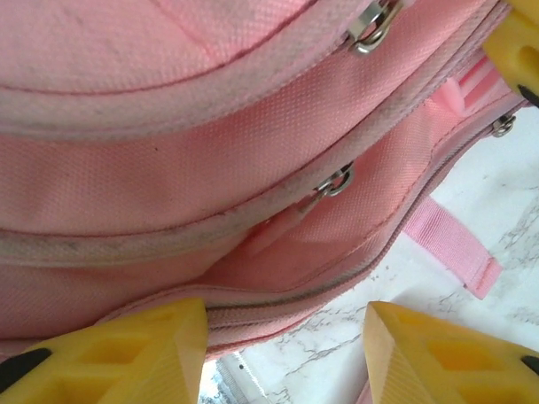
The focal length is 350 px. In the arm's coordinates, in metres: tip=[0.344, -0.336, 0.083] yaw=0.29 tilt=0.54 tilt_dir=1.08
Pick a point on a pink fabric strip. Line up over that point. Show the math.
Pink fabric strip: at (432, 226)
Where the gripper would land: (275, 309)
Offset right in the picture ≈ 0.119 m
Offset up in the picture ≈ 0.008 m
Picture right, in the arm's axes = (cos(yaw), sin(yaw)) = (cos(0.29), sin(0.29)) = (0.958, 0.286)
Picture up, in the arm's axes = (-sin(yaw), cos(yaw)) = (-0.286, 0.958)
Move = offset right × picture right + offset up × picture up = 0.119 × (0.958, 0.286) + 0.008 × (-0.286, 0.958) = (0.112, 0.042) m
Goal = tip + move = (0.344, -0.336) + (0.112, 0.042) = (0.456, -0.294) m
Length of the move = √(0.112² + 0.042²) = 0.120 m
Lined up before moving (within 0.02 m)? 0.120 ≥ 0.02, so no
